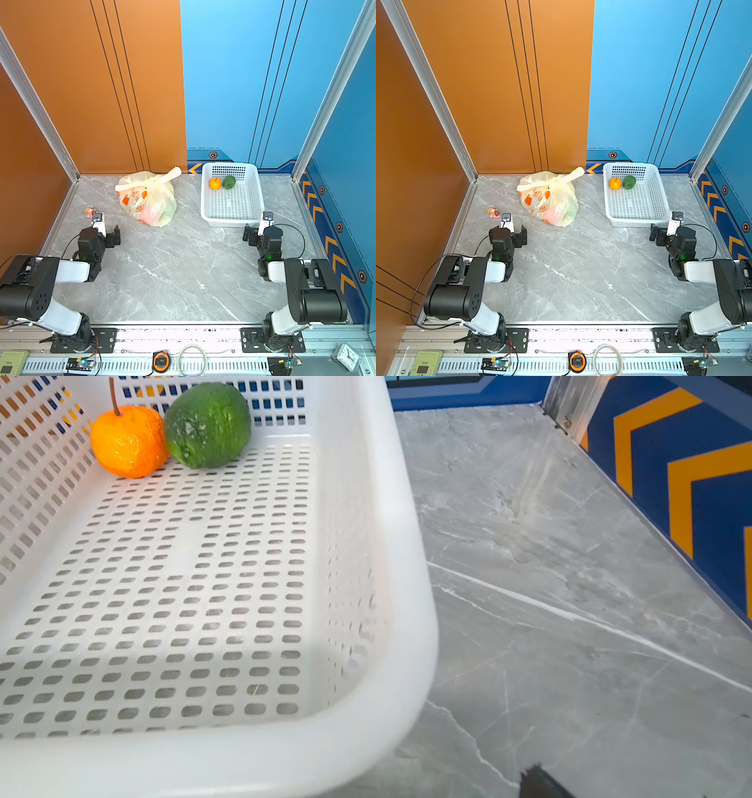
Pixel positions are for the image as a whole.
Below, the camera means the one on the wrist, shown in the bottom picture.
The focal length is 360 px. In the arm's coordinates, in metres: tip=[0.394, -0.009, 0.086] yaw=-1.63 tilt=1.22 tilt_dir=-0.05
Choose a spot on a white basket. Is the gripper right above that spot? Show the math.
White basket: pixel (112, 788)
Going straight down, the gripper lands at: (334, 788)
Gap right in the picture: about -0.046 m
Gap up in the picture: about -0.005 m
Picture right, in the arm's axes = (cos(yaw), sin(yaw)) = (cos(-1.63), sin(-1.63)) = (-0.059, -0.998)
Picture up, in the arm's axes = (-sin(yaw), cos(yaw)) = (0.998, -0.059)
Move = gap right * picture right + gap up * picture up = -0.046 * (-0.059, -0.998) + (-0.005) * (0.998, -0.059) = (-0.002, 0.046) m
Target = tip + move = (0.394, -0.009) + (-0.002, 0.046) = (0.392, 0.037) m
Distance to move = sqrt((-0.002)^2 + 0.046^2) = 0.046 m
Lined up (within 0.02 m)? 0.046 >= 0.02, so no
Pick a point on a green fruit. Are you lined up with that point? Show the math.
Green fruit: pixel (207, 425)
Going straight down, the gripper lands at: (334, 788)
Gap right in the picture: about -0.102 m
Gap up in the picture: about 0.254 m
Picture right, in the arm's axes = (cos(yaw), sin(yaw)) = (cos(-1.63), sin(-1.63)) = (-0.059, -0.998)
Picture up, in the arm's axes = (-sin(yaw), cos(yaw)) = (0.998, -0.059)
Move = gap right * picture right + gap up * picture up = -0.102 * (-0.059, -0.998) + 0.254 * (0.998, -0.059) = (0.260, 0.087) m
Target = tip + move = (0.394, -0.009) + (0.260, 0.087) = (0.654, 0.078) m
Distance to move = sqrt(0.260^2 + 0.087^2) = 0.274 m
Lined up (within 0.02 m)? 0.274 >= 0.02, so no
